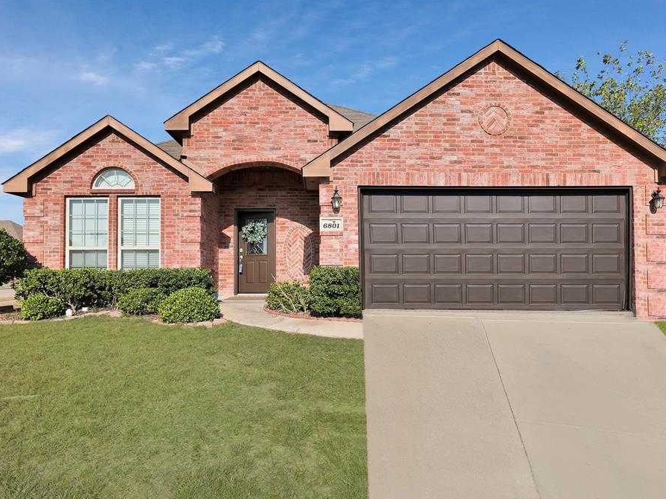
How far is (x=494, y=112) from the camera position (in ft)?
28.7

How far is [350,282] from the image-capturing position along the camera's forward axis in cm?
849

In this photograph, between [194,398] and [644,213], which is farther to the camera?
[644,213]

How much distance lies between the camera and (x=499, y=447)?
3890 millimetres

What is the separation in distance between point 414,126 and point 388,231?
8.10 ft

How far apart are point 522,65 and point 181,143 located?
30.3 ft

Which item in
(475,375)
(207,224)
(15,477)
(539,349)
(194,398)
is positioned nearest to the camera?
(15,477)

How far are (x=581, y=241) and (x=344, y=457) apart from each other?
7772mm

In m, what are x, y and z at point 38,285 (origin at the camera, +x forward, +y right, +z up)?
(9.14, -6.91, -0.84)

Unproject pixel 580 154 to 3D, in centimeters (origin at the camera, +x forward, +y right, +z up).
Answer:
(861, 551, 213)

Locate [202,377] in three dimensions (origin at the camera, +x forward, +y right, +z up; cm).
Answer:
(517, -173, -170)

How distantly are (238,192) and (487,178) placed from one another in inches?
296

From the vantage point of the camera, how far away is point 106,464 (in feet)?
11.0

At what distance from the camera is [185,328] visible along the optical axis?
7465mm

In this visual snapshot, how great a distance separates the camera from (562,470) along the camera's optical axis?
11.7ft

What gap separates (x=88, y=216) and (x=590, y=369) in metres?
11.7

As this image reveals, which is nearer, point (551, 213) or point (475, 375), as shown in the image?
point (475, 375)

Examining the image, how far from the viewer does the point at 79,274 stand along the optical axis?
9.25m

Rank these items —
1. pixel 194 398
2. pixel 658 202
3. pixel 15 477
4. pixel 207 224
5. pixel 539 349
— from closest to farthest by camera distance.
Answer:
pixel 15 477 → pixel 194 398 → pixel 539 349 → pixel 658 202 → pixel 207 224

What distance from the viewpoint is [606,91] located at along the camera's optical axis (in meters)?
16.9

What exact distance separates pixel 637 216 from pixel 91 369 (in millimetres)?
10790

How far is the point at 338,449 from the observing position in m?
3.65

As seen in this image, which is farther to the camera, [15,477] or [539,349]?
[539,349]
